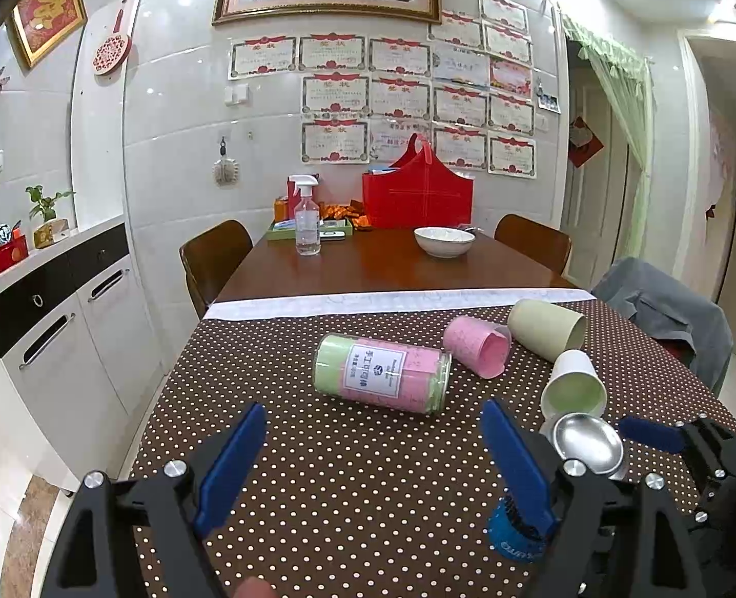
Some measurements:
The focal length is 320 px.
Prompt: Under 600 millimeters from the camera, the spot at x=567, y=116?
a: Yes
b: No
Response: b

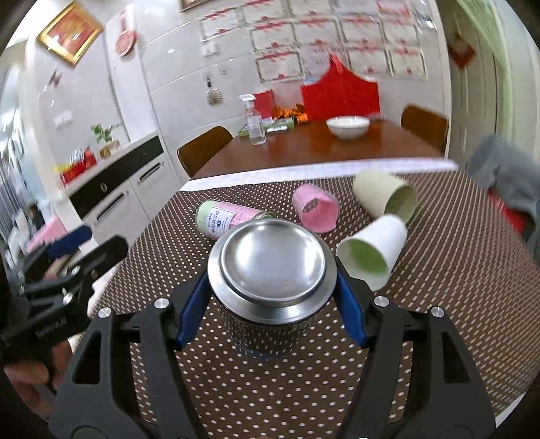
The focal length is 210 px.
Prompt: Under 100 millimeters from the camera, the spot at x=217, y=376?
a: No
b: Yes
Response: a

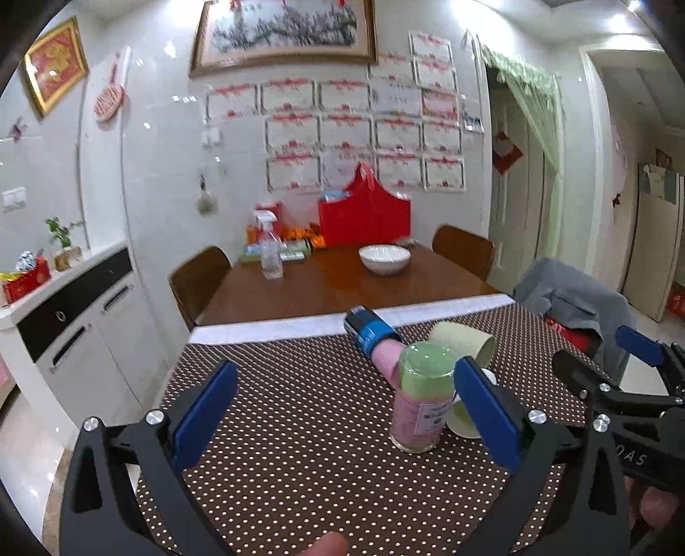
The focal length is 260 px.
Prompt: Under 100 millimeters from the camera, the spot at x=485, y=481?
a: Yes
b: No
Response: b

